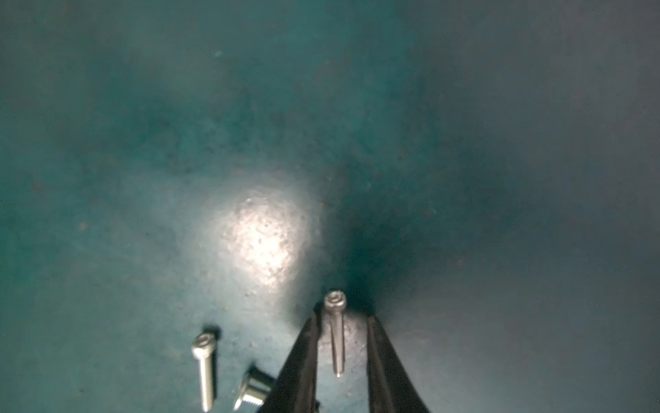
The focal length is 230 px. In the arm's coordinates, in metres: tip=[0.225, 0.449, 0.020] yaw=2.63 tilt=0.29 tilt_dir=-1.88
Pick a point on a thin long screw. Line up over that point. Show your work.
Thin long screw: at (337, 336)
Where the gripper would land: (335, 330)
Gap right in the image ≈ 0.001 m
Gap up in the image ≈ -0.003 m
Image right, in the arm's axes = (cos(yaw), sin(yaw)) = (cos(2.63), sin(2.63)) = (-0.872, 0.490)
Image up, in the arm's axes = (-sin(yaw), cos(yaw)) = (-0.490, -0.872)
Move = gap right × image right + gap up × image up = 0.001 × (-0.872, 0.490) + (-0.003) × (-0.490, -0.872) = (0.001, 0.003) m
Goal = tip + move = (0.225, 0.449) + (0.001, 0.003) = (0.226, 0.452) m
Distance to move = √(0.001² + 0.003²) = 0.003 m
Already lined up (within 0.02 m)? 0.003 < 0.02, so yes
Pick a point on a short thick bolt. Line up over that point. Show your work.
Short thick bolt: at (253, 391)
Where the gripper would land: (335, 330)
Gap right in the image ≈ -0.036 m
Gap up in the image ≈ -0.028 m
Image right, in the arm's axes = (cos(yaw), sin(yaw)) = (cos(2.63), sin(2.63)) = (-0.872, 0.490)
Image up, in the arm's axes = (-sin(yaw), cos(yaw)) = (-0.490, -0.872)
Move = gap right × image right + gap up × image up = -0.036 × (-0.872, 0.490) + (-0.028) × (-0.490, -0.872) = (0.045, 0.007) m
Goal = tip + move = (0.225, 0.449) + (0.045, 0.007) = (0.270, 0.456) m
Distance to move = √(0.045² + 0.007²) = 0.046 m
Already lined up (within 0.02 m)? 0.046 ≥ 0.02, so no
